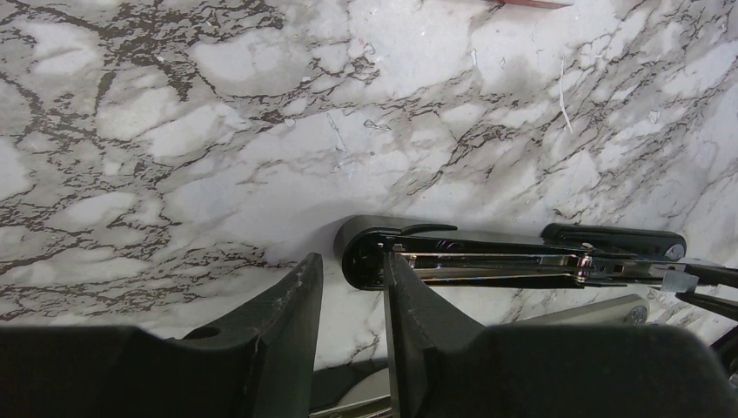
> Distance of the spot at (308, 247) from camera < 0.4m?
yes
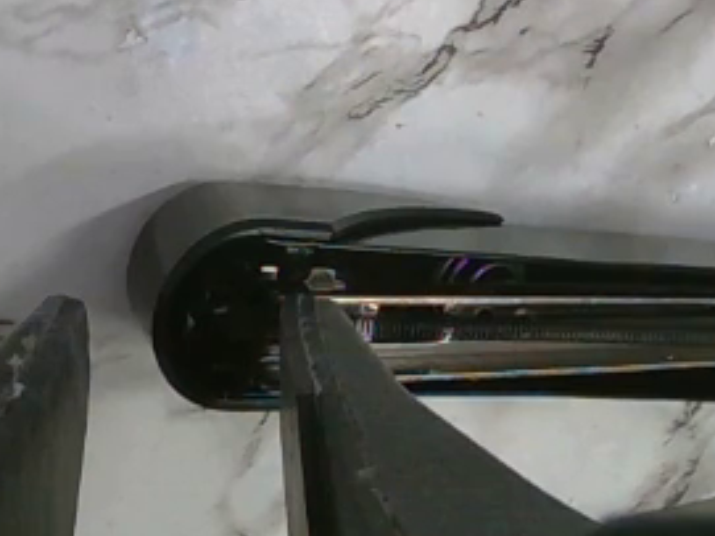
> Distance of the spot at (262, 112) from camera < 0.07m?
no
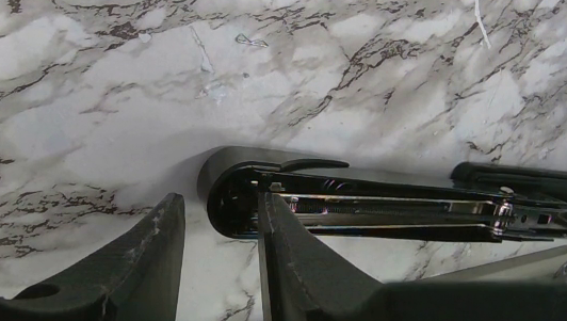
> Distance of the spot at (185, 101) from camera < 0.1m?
no
